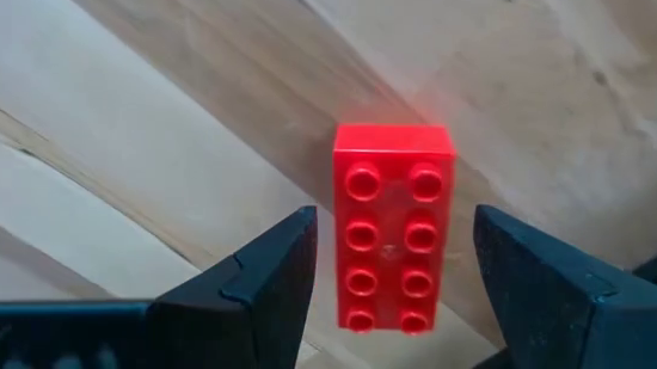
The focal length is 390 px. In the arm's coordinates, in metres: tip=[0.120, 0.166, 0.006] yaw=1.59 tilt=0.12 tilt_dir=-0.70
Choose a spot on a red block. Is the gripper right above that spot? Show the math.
Red block: pixel (391, 243)
Spot straight below the gripper: (400, 221)
Offset right in the image ~ -0.002 m
Offset up in the image ~ -0.005 m
Image right, in the arm's axes = (cos(yaw), sin(yaw)) = (cos(1.59), sin(1.59)) = (-0.019, 1.000)
Image up, in the arm's axes = (-sin(yaw), cos(yaw)) = (-1.000, -0.019)
Move = offset right * image right + offset up * image up = -0.002 * (-0.019, 1.000) + (-0.005) * (-1.000, -0.019) = (0.005, -0.002) m
Target = tip + move = (0.120, 0.166) + (0.005, -0.002) = (0.125, 0.164) m
Length of the move = sqrt(0.005**2 + (-0.002)**2) = 0.005 m
Lined up (within 0.02 m)? 0.005 < 0.02, so yes
